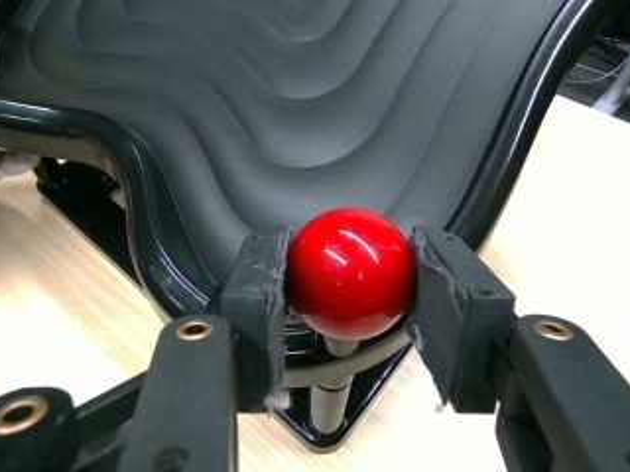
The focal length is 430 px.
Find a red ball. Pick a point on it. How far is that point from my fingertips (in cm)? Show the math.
Where the fingertips would meet: at (346, 260), depth ≈ 11.2 cm
Red ball: at (349, 272), depth ≈ 8.9 cm
Ahead = object depth - fingertip depth = 8.9 - 11.2 = -2.3 cm
Right of the fingertips ≈ -0.1 cm
Down from the fingertips ≈ 0.1 cm
Straight-line distance = √(ahead² + right² + down²) = √((-2.3)² + (-0.1)² + 0.1²) = 2.3 cm
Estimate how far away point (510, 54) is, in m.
0.140
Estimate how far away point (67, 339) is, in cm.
23.8
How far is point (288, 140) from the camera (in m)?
0.176
